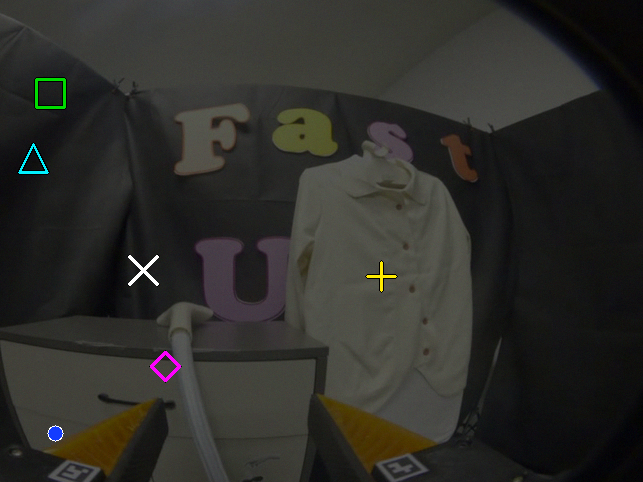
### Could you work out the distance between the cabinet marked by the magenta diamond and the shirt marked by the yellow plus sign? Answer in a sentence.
Measured in 3D, the distance from the cabinet marked by the magenta diamond to the shirt marked by the yellow plus sign is 0.428m.

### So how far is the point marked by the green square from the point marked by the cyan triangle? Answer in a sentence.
The distance from the point marked by the green square to the point marked by the cyan triangle is 0.219m.

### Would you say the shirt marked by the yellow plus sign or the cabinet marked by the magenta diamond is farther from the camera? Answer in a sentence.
Between the shirt marked by the yellow plus sign and the cabinet marked by the magenta diamond, the object deeper in the scene is the shirt.

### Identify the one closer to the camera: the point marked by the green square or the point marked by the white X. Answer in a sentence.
Comparing the point marked by the green square and the point marked by the white X, the smaller distance from the camera belongs to the point marked by the green square.

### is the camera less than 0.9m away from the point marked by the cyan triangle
Yes.

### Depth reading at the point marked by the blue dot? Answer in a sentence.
The point marked by the blue dot lies at roughly 0.210m from the camera.

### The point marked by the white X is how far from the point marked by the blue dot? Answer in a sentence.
The actual distance between the point marked by the blue dot and the point marked by the white X is close to 0.584m.

